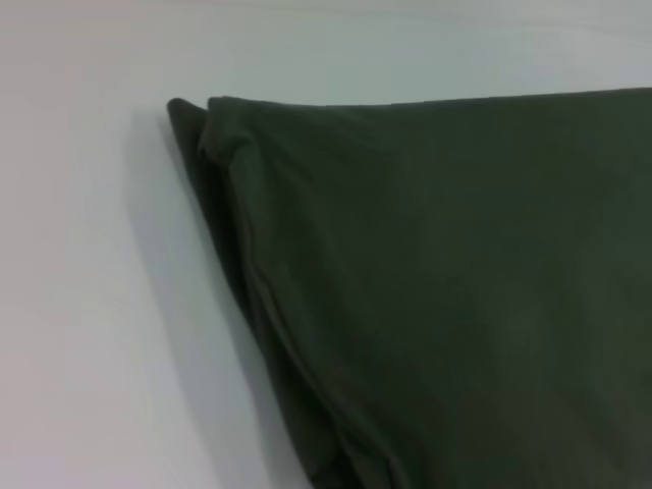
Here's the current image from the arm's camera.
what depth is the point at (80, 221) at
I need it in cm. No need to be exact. Approx. 24cm.
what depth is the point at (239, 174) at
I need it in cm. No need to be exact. Approx. 28cm.
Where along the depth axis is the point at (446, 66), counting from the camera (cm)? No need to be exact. Approx. 41cm.
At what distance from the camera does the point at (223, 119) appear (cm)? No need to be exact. Approx. 30cm.
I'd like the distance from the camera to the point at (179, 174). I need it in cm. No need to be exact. Approx. 28cm.
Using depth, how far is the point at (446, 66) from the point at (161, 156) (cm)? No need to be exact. Approx. 22cm.
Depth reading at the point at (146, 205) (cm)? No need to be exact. Approx. 26cm.
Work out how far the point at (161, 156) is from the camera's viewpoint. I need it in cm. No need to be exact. Approx. 28cm.
